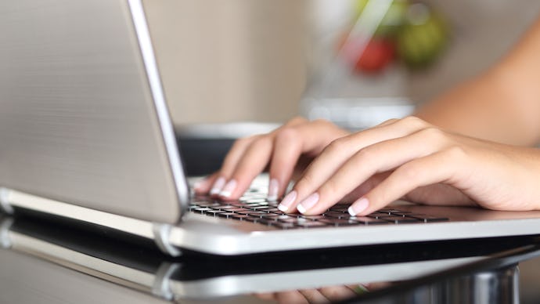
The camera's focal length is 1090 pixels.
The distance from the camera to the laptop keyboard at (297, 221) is 23.1 inches.
